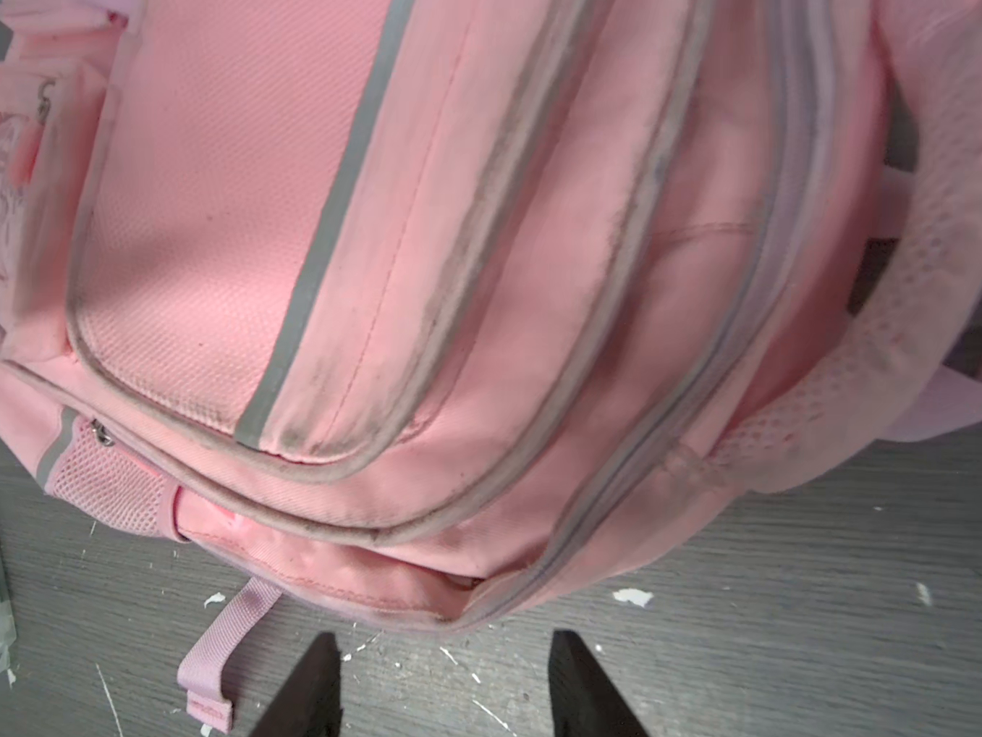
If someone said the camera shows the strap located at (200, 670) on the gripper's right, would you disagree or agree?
Disagree.
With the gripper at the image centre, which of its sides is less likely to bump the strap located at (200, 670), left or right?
Right.
